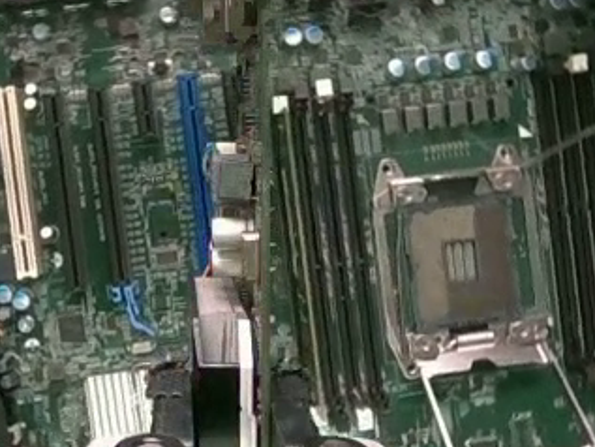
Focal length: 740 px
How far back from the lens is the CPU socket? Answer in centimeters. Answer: 36.0
